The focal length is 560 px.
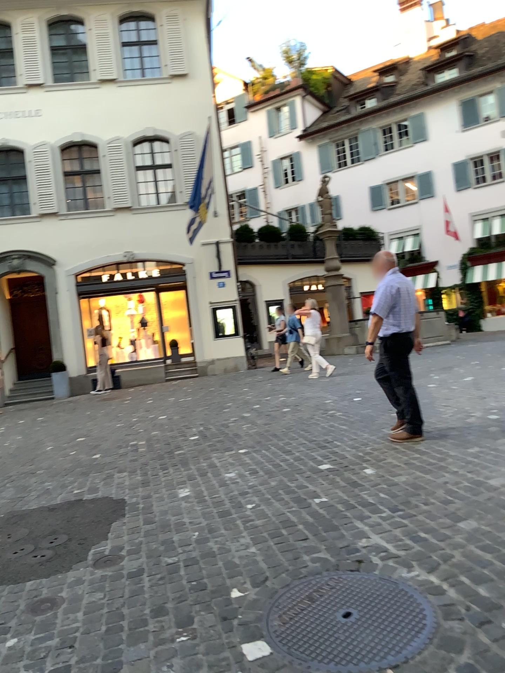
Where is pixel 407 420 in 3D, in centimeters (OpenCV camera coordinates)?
(131, 77, 469)

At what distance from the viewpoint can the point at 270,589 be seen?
2.60m

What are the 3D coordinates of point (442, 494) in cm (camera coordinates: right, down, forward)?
(119, 103, 348)

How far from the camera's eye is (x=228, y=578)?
273 centimetres

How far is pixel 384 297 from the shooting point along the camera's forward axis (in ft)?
15.3

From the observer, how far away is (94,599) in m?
2.70

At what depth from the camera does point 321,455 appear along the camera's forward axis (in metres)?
4.70

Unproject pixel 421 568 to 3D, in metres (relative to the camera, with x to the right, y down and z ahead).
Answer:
(0.80, 1.13, 2.64)

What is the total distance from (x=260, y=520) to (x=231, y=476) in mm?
1009

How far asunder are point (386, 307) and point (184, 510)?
7.54 feet

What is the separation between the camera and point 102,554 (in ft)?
10.5

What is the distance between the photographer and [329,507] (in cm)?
351

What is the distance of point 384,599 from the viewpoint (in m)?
2.43

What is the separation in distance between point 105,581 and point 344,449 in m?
2.45

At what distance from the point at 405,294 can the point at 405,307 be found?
0.36ft

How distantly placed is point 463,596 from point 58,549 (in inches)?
90.4

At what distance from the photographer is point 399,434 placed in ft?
15.5
